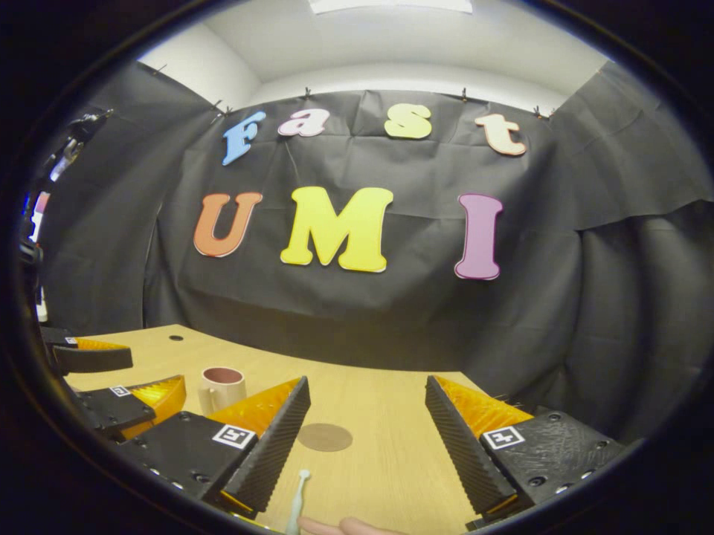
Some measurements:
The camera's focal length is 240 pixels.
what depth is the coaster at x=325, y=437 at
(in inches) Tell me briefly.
Estimated at 12.6 inches.
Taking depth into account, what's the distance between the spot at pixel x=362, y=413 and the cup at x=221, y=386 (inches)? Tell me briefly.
The distance is about 12.0 inches.
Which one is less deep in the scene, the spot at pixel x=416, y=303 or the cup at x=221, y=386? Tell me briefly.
The cup at x=221, y=386, it seems.
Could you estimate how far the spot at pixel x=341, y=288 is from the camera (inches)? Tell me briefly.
That's 29.7 inches.
